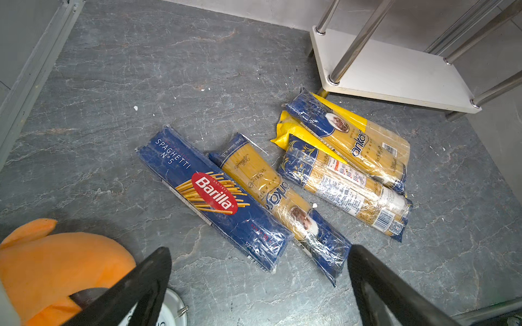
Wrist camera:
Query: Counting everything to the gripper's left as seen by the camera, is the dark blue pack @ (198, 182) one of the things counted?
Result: yes
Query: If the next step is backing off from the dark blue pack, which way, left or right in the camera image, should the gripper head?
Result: right
